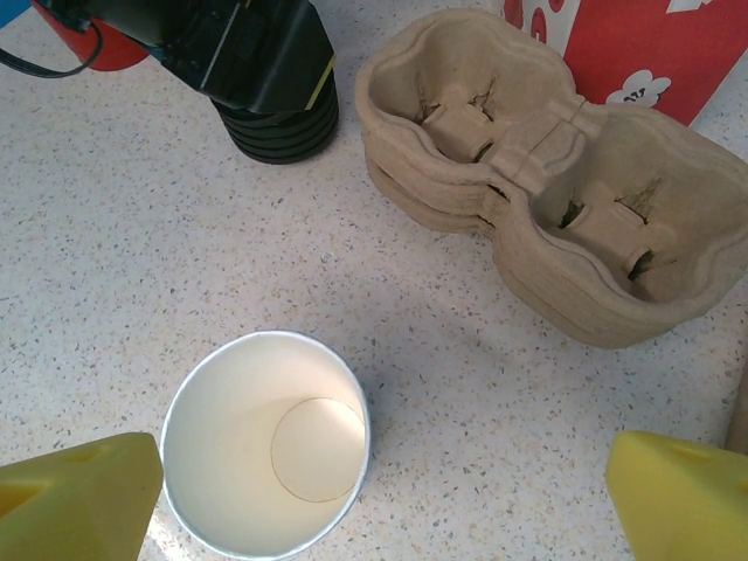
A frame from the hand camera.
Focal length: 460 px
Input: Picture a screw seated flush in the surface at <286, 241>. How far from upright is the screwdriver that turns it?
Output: 0 degrees
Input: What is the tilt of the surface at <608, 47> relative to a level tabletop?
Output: 86 degrees
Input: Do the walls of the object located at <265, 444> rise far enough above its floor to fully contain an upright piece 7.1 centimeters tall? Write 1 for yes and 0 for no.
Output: 1
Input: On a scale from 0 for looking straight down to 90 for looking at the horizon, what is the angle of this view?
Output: 23 degrees
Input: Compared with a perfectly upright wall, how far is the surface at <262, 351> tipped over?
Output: 5 degrees
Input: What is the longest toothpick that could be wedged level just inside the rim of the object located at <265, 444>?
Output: 7.7 centimeters
